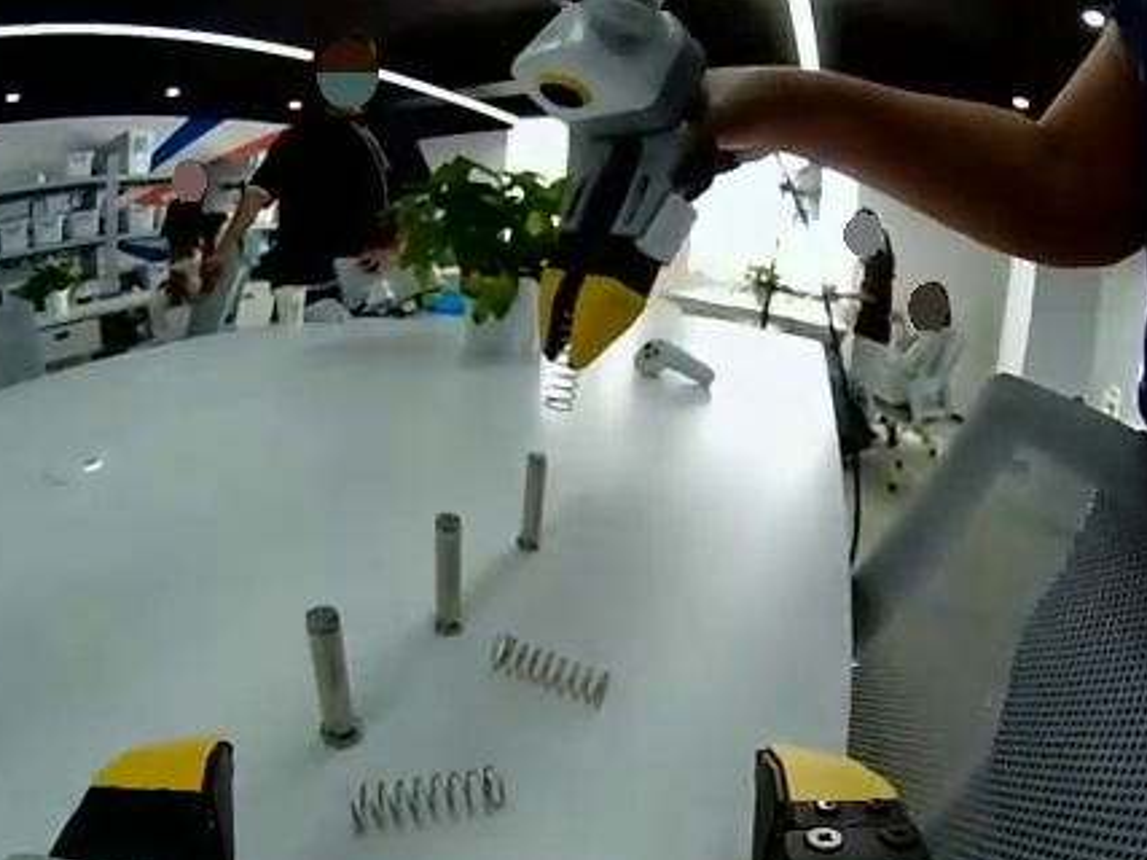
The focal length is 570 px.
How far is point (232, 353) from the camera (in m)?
0.924
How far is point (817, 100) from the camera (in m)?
0.225
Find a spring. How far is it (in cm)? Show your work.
Position in the image: (576, 681)
Endpoints: (491, 648), (605, 690)
Apparent span = sqrt((605 - 491)^2 + (690 - 648)^2) = 121 px
Actual span: about 5.5 cm
Depth = focal length * actual span / apparent span = 570 * 5.5 / 121 = 25.9 cm
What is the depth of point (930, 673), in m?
0.206
